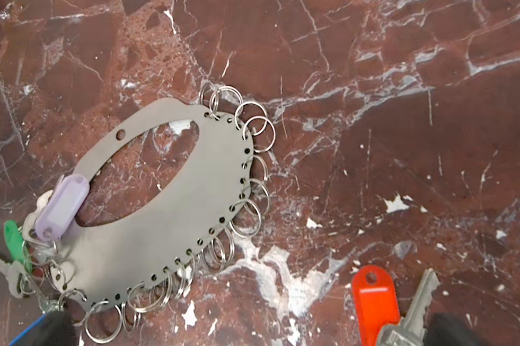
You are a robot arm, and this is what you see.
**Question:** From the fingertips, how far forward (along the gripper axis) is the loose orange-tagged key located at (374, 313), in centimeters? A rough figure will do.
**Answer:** Around 7 centimetres forward.

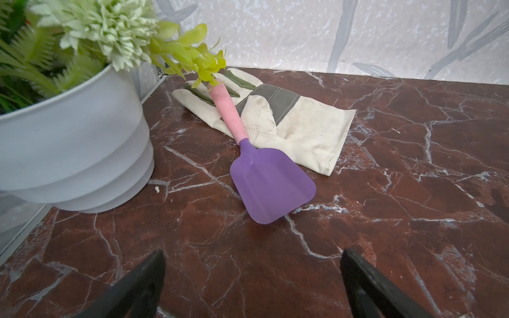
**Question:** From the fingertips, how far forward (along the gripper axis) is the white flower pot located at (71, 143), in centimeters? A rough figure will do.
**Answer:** Around 5 centimetres forward.

